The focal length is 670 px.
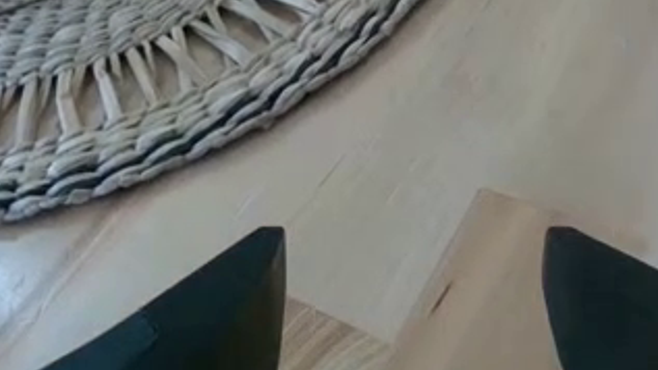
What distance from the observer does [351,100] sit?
199 millimetres

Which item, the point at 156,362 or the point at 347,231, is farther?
the point at 347,231

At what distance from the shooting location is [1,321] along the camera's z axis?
0.175 m

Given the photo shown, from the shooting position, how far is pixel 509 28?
203mm

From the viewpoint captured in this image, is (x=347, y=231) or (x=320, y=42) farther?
(x=320, y=42)

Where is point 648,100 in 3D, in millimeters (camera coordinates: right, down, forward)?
(85, -22, 173)

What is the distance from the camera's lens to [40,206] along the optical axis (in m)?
0.193

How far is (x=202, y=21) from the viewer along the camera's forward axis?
0.235 metres

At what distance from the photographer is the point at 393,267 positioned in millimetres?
159

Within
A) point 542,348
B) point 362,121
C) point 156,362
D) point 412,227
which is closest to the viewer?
point 156,362

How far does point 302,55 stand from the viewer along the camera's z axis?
20.8 cm

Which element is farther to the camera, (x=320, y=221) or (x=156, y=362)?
(x=320, y=221)

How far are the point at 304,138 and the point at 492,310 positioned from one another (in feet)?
0.246

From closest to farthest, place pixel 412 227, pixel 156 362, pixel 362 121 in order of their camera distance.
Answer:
pixel 156 362 → pixel 412 227 → pixel 362 121

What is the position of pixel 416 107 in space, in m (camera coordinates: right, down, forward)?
(0.025, -0.022, 0.191)

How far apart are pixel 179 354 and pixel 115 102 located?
164 mm

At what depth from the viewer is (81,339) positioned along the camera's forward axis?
0.547 ft

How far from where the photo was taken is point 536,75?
0.616ft

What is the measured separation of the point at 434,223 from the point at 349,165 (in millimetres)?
31

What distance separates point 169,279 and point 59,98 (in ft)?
0.288

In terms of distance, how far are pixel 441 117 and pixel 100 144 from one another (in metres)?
0.101

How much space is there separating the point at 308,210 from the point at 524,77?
0.072 m

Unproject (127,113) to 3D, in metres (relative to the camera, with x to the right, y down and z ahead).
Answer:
(-0.064, -0.023, 0.216)
